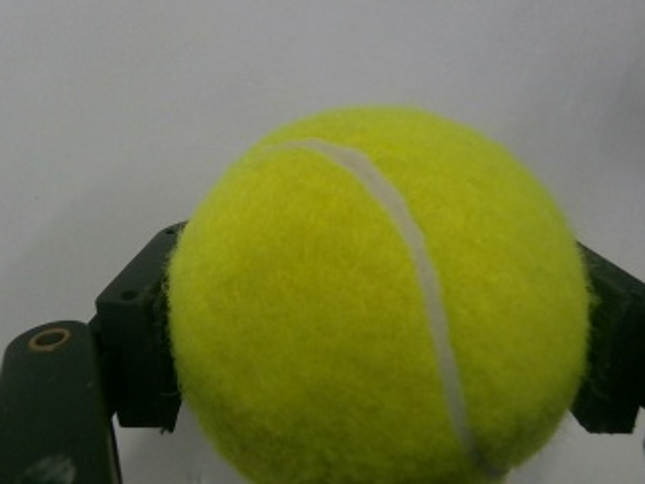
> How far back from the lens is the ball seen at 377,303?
The range from the camera to the ball seen at 377,303 is 4.1 centimetres.
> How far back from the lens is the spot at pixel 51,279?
The range from the camera to the spot at pixel 51,279 is 12.7 centimetres.
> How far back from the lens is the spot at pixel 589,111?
The range from the camera to the spot at pixel 589,111 is 18.8 centimetres.
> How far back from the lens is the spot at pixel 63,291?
The range from the camera to the spot at pixel 63,291 is 12.7 centimetres.
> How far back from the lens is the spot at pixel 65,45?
The range from the camera to the spot at pixel 65,45 is 14.8 centimetres.
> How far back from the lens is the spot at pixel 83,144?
The range from the camera to the spot at pixel 83,144 is 14.0 centimetres.
